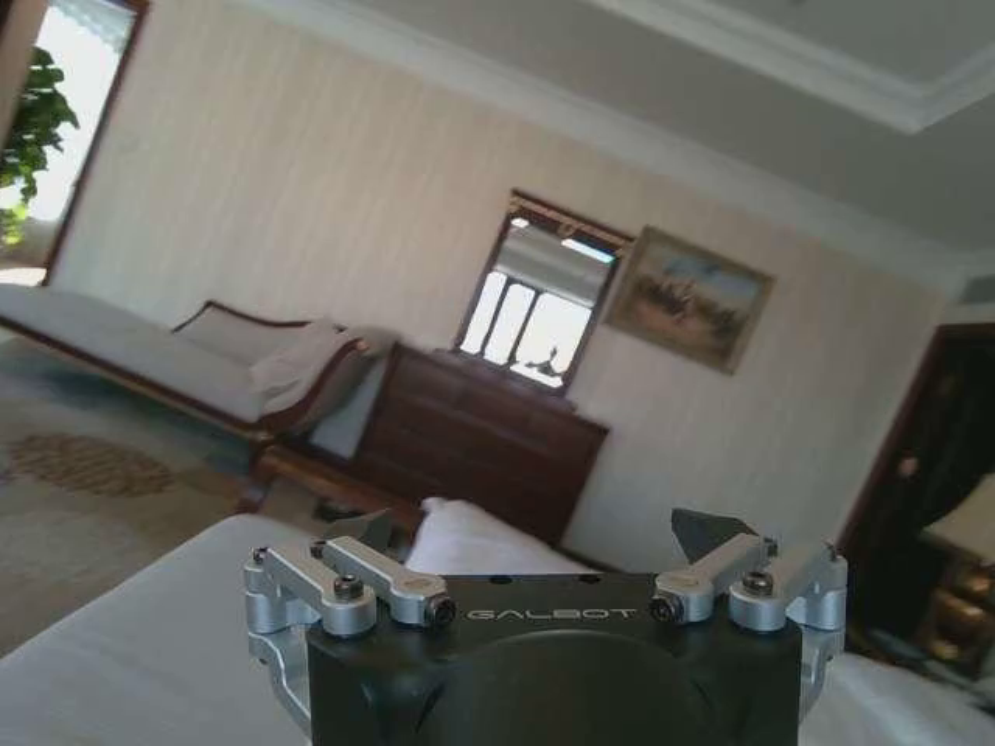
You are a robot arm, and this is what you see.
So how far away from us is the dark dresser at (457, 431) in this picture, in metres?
3.07 m.

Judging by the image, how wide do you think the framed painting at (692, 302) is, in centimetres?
80 cm.

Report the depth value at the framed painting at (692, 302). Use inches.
136 in.

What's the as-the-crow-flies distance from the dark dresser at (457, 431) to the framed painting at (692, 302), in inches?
60 in.

